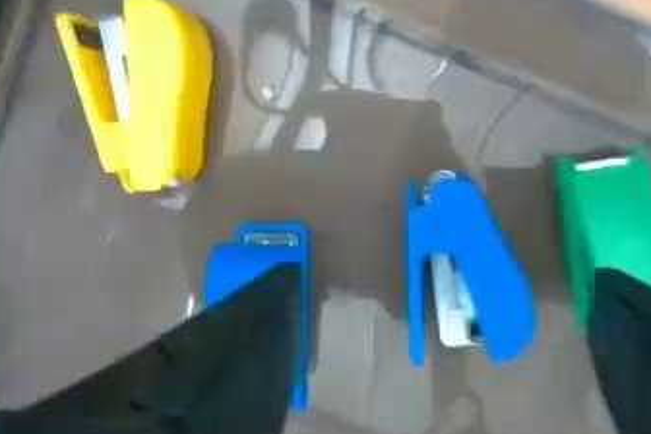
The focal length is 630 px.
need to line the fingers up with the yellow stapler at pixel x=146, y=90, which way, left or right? left
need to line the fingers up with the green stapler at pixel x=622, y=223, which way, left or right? right
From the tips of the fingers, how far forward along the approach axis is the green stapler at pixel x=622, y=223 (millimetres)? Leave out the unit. 16
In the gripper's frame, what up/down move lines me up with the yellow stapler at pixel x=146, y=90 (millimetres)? up by 31
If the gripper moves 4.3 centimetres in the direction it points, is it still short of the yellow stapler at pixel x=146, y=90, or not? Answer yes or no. No.
